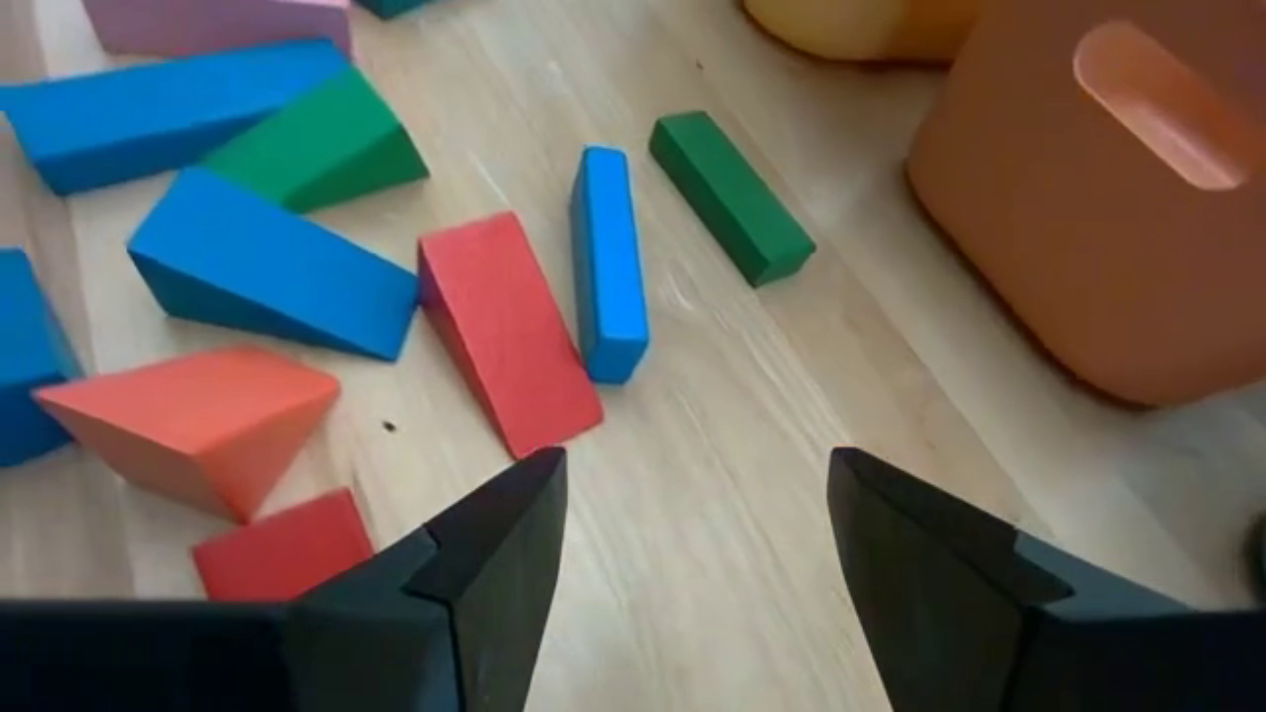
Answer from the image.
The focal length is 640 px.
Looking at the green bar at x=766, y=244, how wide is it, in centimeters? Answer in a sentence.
Side to side, the width of the green bar at x=766, y=244 is about 2.6 centimeters.
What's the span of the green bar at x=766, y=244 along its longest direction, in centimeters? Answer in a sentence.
Measured along its longest side, the green bar at x=766, y=244 is about 7.6 centimeters.
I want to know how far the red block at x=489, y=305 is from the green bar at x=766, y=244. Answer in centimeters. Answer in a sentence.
The segment joining the red block at x=489, y=305 and the green bar at x=766, y=244 has a length of 10.1 centimeters.
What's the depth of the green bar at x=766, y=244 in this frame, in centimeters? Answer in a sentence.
The estimated depth of the green bar at x=766, y=244 from the camera is 22.1 centimeters.
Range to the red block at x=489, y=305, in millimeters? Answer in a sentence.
In this image, the depth of the red block at x=489, y=305 is roughly 171 millimeters.
